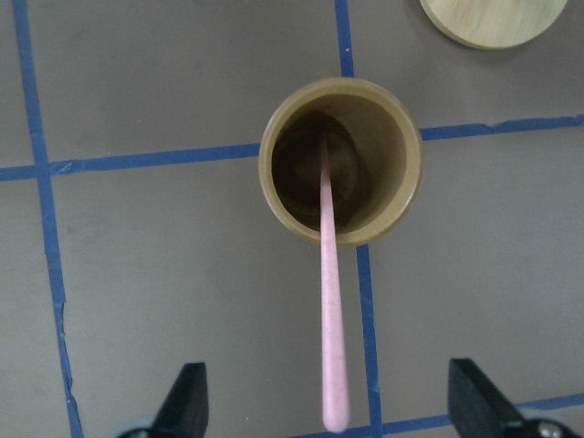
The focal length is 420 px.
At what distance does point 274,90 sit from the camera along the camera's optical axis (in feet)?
1.065

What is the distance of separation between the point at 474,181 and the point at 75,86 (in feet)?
1.037

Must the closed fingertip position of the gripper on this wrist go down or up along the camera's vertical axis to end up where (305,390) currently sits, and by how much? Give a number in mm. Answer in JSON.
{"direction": "down", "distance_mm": 81}

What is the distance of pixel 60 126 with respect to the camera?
31.5cm

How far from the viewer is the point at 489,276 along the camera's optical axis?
0.348 m

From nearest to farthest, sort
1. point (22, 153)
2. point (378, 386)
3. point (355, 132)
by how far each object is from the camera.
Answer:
point (355, 132), point (22, 153), point (378, 386)

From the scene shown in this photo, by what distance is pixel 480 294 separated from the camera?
348mm

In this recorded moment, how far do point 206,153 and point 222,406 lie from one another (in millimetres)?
201

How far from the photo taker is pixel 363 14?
0.326 m

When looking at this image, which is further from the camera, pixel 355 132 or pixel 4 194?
pixel 4 194

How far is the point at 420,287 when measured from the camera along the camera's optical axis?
0.344 metres

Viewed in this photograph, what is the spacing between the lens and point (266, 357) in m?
0.340

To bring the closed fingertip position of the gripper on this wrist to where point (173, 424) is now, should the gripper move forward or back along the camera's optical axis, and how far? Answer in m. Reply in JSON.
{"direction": "back", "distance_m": 0.050}

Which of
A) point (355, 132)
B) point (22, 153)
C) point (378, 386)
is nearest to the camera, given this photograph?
point (355, 132)

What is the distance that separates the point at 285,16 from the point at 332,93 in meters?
0.147

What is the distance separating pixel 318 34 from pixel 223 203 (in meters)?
0.148

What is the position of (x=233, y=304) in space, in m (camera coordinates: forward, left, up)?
(0.335, 0.048, -0.067)

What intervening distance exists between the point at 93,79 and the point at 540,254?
1.240ft

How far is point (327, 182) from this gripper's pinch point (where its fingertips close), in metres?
0.115

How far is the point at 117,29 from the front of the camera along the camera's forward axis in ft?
1.028

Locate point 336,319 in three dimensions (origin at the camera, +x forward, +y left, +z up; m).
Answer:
(0.158, -0.016, -0.038)

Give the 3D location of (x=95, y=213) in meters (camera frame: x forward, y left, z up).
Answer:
(0.322, 0.151, 0.005)

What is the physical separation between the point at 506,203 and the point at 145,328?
0.305 m

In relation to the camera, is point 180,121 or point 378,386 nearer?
point 180,121

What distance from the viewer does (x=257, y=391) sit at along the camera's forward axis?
0.341m

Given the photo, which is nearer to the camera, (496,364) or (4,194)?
(4,194)

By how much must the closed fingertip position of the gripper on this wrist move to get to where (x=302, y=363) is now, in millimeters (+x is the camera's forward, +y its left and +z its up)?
(182, 5, -59)
